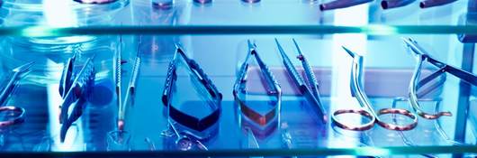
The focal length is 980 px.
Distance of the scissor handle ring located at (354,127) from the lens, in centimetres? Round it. About 62 cm.
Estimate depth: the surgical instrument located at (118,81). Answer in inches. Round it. About 25 in.
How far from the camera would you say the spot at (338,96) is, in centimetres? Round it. About 67 cm.
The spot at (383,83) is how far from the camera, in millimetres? About 693 mm.
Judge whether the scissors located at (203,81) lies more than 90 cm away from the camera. Nope.
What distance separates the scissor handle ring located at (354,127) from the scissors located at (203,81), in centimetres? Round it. About 11 cm.
